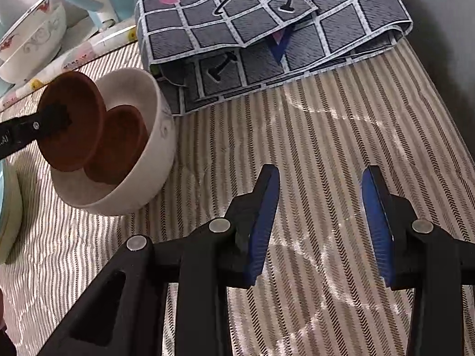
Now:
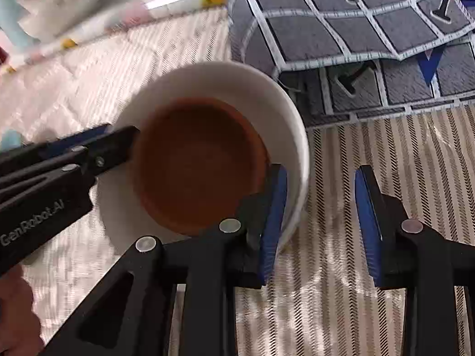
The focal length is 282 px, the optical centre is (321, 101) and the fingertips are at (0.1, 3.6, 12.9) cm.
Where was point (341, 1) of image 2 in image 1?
[209, 15]
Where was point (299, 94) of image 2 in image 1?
[184, 87]
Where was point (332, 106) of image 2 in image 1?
[204, 92]
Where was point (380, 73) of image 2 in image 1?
[240, 62]
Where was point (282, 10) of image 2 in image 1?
[162, 28]
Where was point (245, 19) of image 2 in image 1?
[141, 40]
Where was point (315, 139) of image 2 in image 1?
[195, 119]
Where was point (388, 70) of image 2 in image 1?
[247, 59]
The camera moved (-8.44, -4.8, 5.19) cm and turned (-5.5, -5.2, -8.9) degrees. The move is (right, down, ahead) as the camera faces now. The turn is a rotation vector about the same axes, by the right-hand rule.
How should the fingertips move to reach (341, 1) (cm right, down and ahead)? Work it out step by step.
Match in image 1: (209, 15)
Lens distortion: too large to triangulate
Estimated depth: about 19.4 cm
Right of the camera: about 1.4 cm
Down from the camera: about -7.2 cm
From the fingertips = (right, down, depth) - fingertips = (1.4, -7.2, 19.4) - (0.1, 3.6, 12.9) = (1.3, -10.8, 6.5) cm
Is that point where the fingertips would close? no
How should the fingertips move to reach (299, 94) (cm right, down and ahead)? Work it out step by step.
Match in image 1: (184, 87)
Lens distortion: too large to triangulate
Estimated depth: about 19.1 cm
Right of the camera = (x - centre x) * depth / focal length = (299 - 321) * 19.1 / 282 = -1.5 cm
Down from the camera = (y - centre y) * depth / focal length = (94 - 101) * 19.1 / 282 = -0.5 cm
From the fingertips = (right, down, depth) - fingertips = (-1.5, -0.5, 19.1) - (0.1, 3.6, 12.9) = (-1.6, -4.1, 6.2) cm
Is that point where the fingertips would close? no
